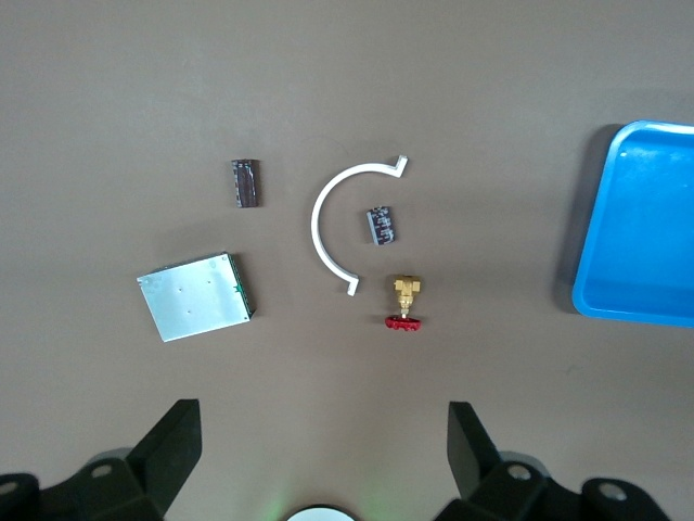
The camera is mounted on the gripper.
[INFO] measured depth of the spot at pixel (463, 308): 61.3 cm.
[INFO] the spot at pixel (305, 64) depth estimate: 53.0 cm.
[INFO] the spot at pixel (605, 377) range from camera: 64.2 cm.
[INFO] the spot at pixel (202, 243) z distance from camera: 58.9 cm.
[INFO] the spot at pixel (59, 289) camera distance: 60.7 cm.
[INFO] the spot at pixel (433, 232) camera depth: 58.5 cm.
[INFO] measured distance the spot at pixel (433, 232) to the spot at pixel (463, 308): 12.3 cm.
